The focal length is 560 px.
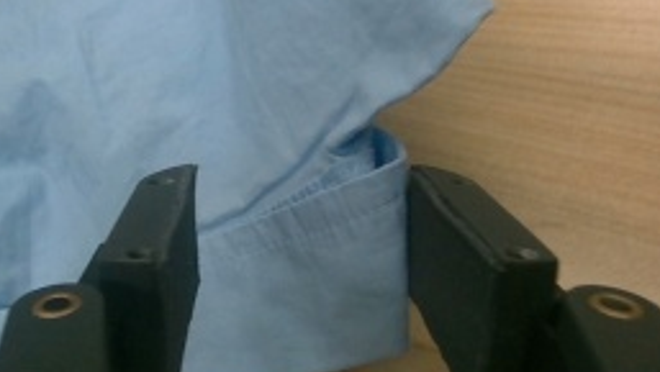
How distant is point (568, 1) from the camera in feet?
0.54

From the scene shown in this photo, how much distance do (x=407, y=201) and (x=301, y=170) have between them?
0.03m

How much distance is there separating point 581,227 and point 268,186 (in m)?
0.07

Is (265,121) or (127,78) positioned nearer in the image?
(265,121)

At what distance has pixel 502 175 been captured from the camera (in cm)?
14.4

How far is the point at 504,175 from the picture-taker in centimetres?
14.4

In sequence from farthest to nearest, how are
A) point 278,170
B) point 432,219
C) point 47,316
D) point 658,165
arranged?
point 658,165 → point 278,170 → point 432,219 → point 47,316

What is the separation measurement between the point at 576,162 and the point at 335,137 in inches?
2.65

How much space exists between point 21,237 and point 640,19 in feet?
0.59

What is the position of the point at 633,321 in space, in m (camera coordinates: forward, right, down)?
(0.070, 0.035, 0.016)

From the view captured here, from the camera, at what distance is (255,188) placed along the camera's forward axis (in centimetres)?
11.9

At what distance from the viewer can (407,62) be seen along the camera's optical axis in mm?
99

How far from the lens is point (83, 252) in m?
0.14

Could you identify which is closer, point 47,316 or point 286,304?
point 47,316

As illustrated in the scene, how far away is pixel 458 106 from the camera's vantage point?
156 millimetres

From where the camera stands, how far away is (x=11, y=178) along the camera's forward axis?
0.15 metres

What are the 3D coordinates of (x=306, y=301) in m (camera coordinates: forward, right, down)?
(0.100, -0.004, 0.021)

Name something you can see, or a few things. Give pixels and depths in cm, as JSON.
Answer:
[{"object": "stitched hem", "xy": [296, 252], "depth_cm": 10.0}]
